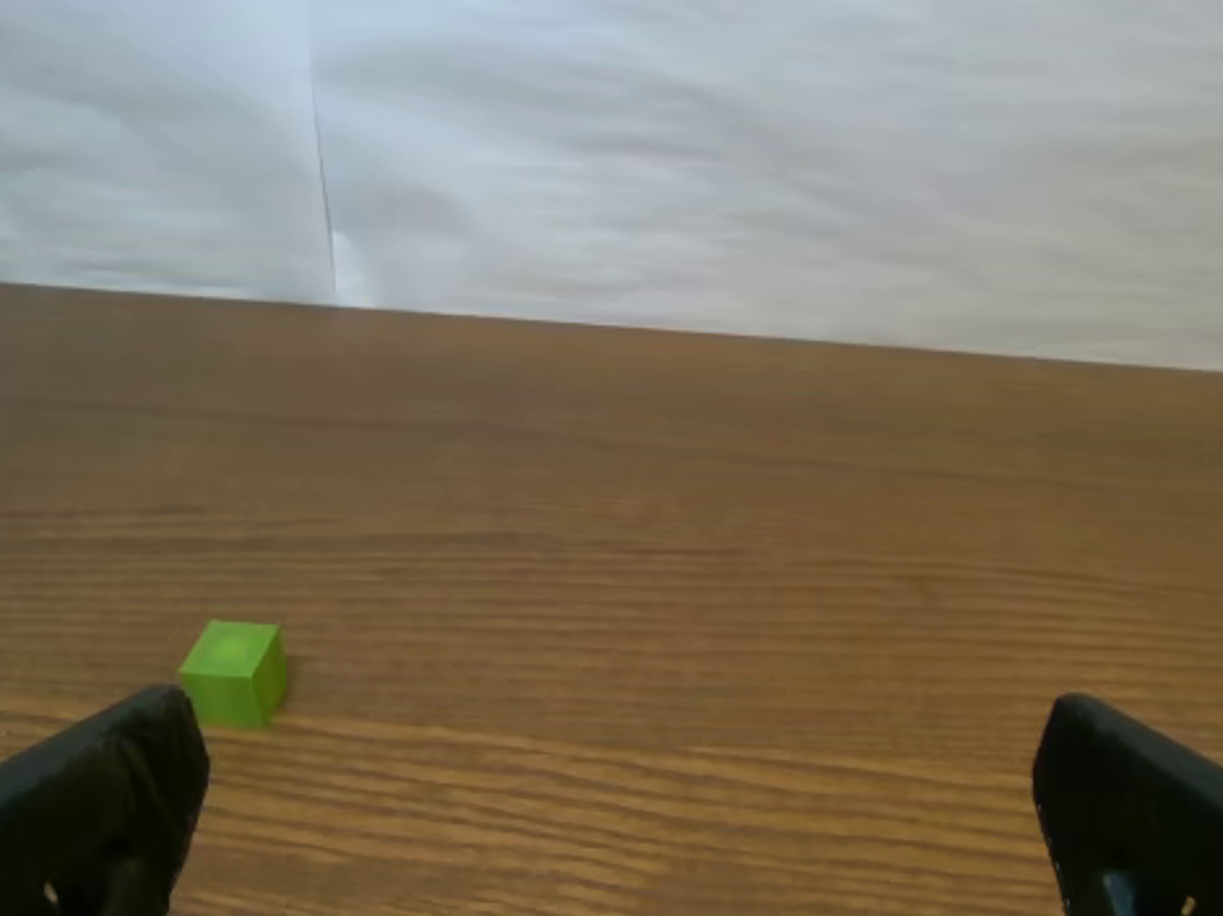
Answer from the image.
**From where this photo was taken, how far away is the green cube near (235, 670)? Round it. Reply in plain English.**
In this image, the depth of the green cube near (235, 670) is roughly 30 cm.

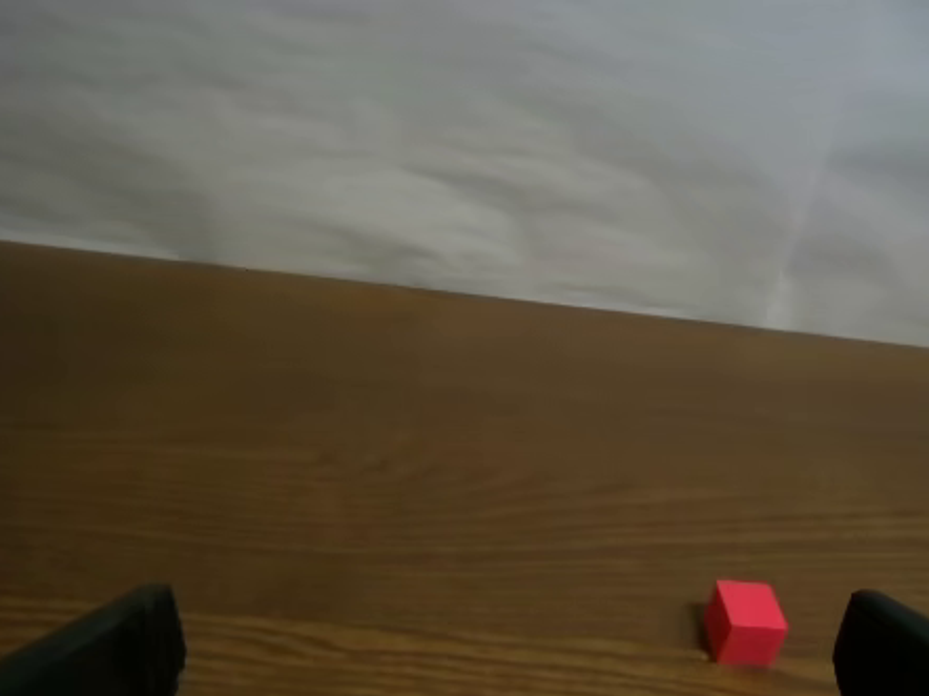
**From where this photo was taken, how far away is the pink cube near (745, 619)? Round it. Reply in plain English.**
In this image, the depth of the pink cube near (745, 619) is roughly 30 cm.

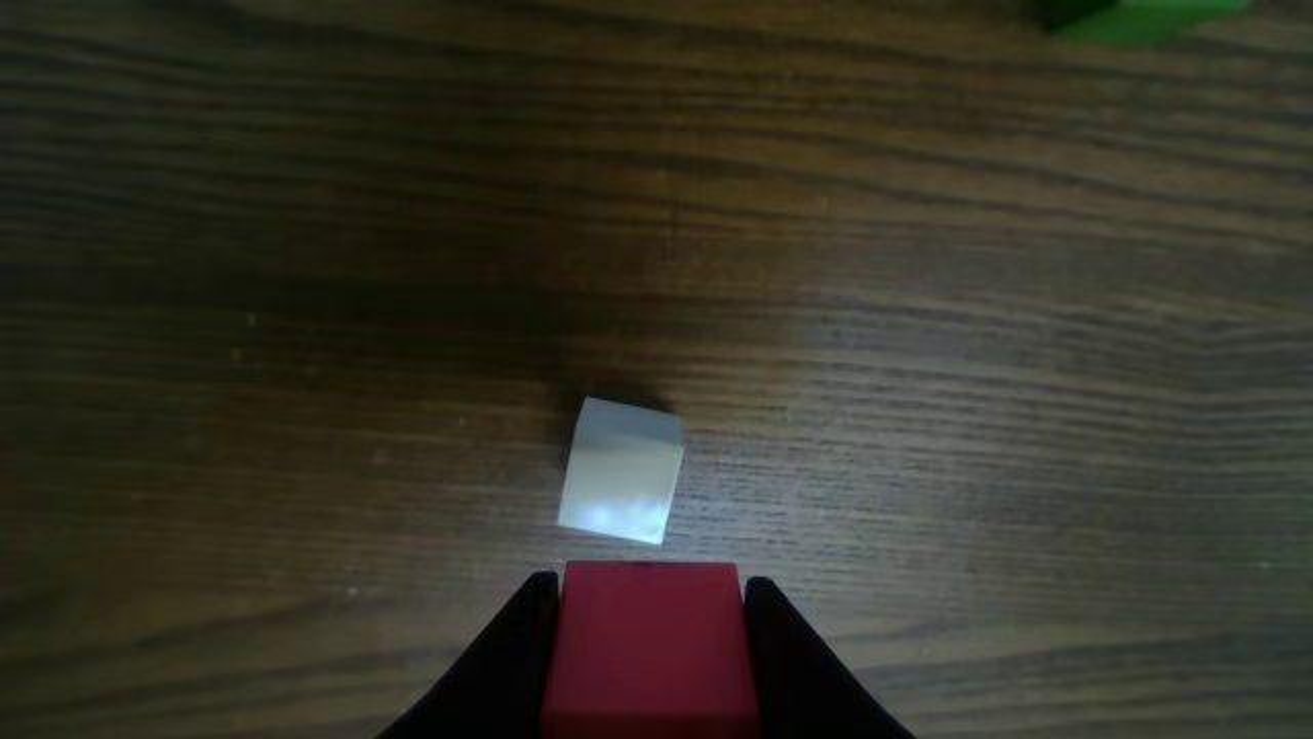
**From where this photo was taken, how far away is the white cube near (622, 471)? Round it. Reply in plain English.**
In this image, the depth of the white cube near (622, 471) is roughly 16 cm.

